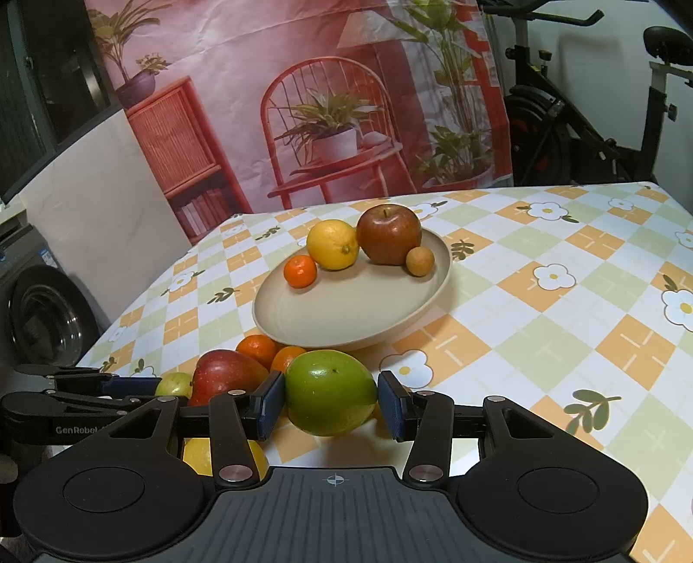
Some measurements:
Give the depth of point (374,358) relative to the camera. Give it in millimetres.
roughly 245 mm
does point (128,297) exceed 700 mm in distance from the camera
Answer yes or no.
yes
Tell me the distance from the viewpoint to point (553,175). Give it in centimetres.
roughly 99 cm
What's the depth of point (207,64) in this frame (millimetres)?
roughly 659 mm
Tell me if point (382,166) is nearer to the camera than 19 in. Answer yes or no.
no
